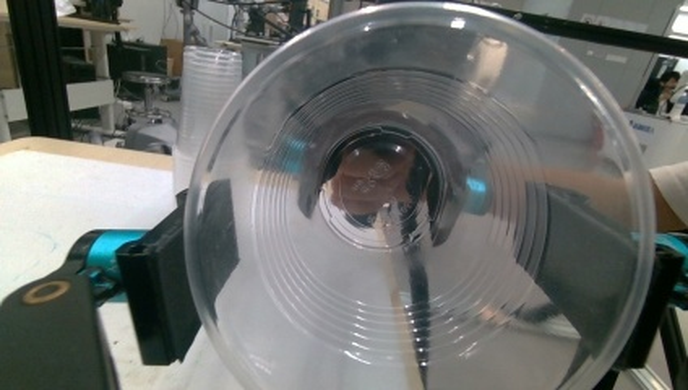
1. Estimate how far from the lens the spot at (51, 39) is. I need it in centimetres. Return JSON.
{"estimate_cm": 103.7}
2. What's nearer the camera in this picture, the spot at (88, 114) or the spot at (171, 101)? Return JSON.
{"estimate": "spot at (88, 114)"}
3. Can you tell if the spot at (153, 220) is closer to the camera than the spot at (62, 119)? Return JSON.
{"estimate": true}
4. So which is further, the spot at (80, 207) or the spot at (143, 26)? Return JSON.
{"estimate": "spot at (143, 26)"}
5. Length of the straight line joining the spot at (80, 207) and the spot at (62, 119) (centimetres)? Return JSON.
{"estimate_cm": 100.2}
